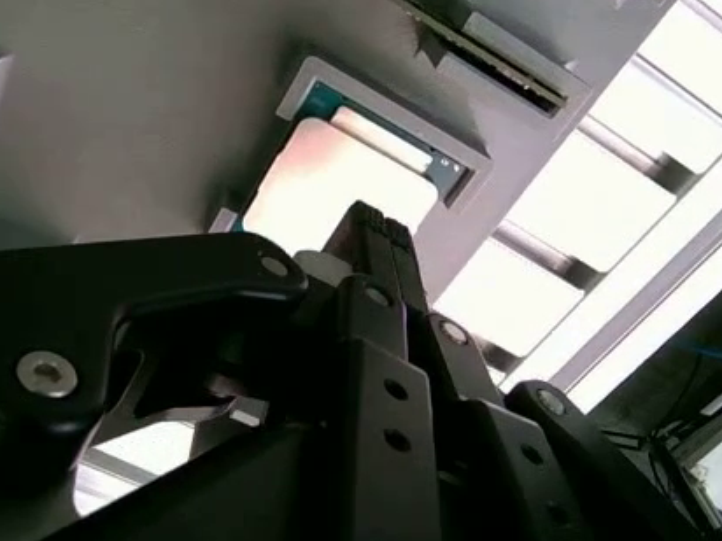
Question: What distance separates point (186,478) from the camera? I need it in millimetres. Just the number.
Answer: 74

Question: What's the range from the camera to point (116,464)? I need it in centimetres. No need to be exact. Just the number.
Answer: 26

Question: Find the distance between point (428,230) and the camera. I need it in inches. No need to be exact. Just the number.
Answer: 8

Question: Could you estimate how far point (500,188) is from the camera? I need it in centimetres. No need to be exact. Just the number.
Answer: 21

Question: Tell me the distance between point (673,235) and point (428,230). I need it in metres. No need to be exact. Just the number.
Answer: 0.08

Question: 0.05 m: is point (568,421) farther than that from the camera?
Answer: Yes.

